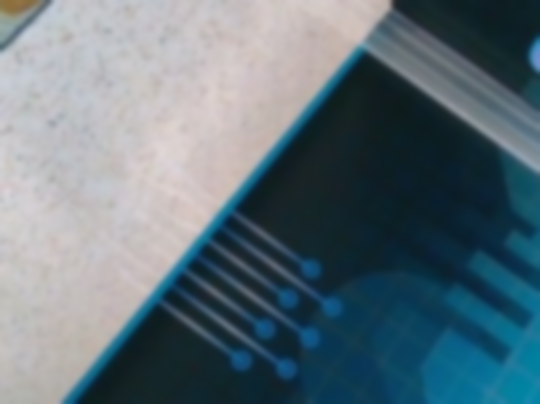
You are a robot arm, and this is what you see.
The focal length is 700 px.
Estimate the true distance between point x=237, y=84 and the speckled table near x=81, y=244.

14.6 centimetres

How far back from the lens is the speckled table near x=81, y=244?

42.1 centimetres

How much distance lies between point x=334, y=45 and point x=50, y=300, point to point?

32.6 centimetres

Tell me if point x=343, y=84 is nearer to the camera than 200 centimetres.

yep

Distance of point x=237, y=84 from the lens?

47.7 centimetres

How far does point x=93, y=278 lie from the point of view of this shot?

47.0 centimetres

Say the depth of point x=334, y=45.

61.6 centimetres

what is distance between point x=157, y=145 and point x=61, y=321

13.8 centimetres

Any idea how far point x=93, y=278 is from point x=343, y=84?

38.4 centimetres

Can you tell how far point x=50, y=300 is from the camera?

43.3 centimetres

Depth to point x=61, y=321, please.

47.1 centimetres

